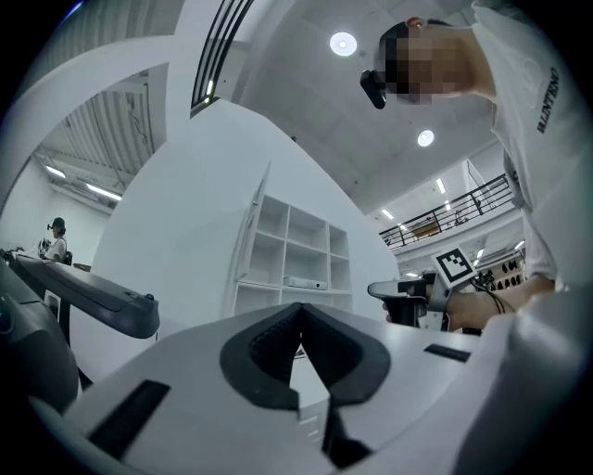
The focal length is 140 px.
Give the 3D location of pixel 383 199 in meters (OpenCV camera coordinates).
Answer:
(3.674, -1.573, 5.484)

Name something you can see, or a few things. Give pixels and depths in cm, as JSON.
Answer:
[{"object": "door", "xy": [255, 219], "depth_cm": 58.8}]

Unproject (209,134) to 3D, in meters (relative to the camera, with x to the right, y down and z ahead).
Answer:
(-0.992, -1.129, 1.211)

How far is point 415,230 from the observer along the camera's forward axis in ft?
13.665

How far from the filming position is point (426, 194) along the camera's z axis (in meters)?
4.977

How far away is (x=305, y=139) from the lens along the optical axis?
444.3 centimetres

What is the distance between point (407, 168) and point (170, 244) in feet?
22.440

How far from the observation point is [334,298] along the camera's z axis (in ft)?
4.402

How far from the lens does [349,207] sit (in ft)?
7.260

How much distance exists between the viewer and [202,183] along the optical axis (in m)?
1.029

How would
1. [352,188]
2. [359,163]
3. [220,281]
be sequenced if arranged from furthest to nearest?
[352,188]
[359,163]
[220,281]

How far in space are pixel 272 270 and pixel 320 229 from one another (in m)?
0.611

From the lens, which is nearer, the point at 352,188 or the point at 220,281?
the point at 220,281

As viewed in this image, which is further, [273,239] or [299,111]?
[299,111]

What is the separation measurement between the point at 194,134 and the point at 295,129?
4.107 meters

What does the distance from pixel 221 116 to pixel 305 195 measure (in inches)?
62.23

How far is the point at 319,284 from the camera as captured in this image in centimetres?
100.5

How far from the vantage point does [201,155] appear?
1095mm
